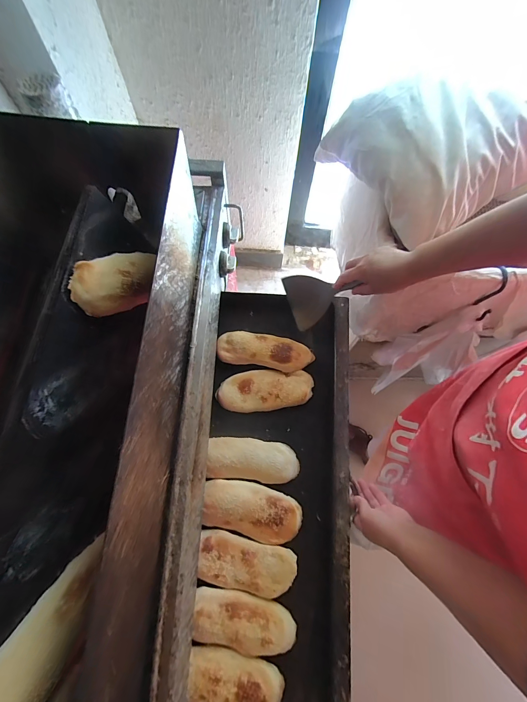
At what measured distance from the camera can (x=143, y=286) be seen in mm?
452

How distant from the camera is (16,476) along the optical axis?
29.9cm

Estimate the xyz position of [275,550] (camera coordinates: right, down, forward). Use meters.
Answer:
(0.021, 0.350, 0.531)

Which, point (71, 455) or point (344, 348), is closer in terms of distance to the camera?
point (71, 455)

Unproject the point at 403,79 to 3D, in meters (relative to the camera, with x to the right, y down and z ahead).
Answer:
(0.238, -0.461, 0.512)

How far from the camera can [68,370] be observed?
0.359 m

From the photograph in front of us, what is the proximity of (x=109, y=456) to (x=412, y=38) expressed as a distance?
0.719 meters

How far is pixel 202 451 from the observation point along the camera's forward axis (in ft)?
1.727

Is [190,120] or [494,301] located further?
[190,120]

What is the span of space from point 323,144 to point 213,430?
608mm

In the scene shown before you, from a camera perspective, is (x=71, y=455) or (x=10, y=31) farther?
(x=10, y=31)

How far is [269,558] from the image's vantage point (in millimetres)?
521

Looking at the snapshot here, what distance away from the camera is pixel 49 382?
33.7 centimetres

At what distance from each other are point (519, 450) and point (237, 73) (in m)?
0.913

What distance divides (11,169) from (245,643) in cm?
86.4

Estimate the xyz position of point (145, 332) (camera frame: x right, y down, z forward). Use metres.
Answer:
(-0.131, -0.021, 0.338)

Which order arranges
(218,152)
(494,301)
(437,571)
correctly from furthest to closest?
(218,152), (494,301), (437,571)

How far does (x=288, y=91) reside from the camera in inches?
29.48

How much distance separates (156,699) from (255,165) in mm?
1155

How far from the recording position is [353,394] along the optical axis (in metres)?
1.183

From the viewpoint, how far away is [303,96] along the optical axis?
76.0cm

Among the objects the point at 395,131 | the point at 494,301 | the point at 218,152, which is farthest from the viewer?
the point at 218,152

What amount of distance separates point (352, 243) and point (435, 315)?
256mm
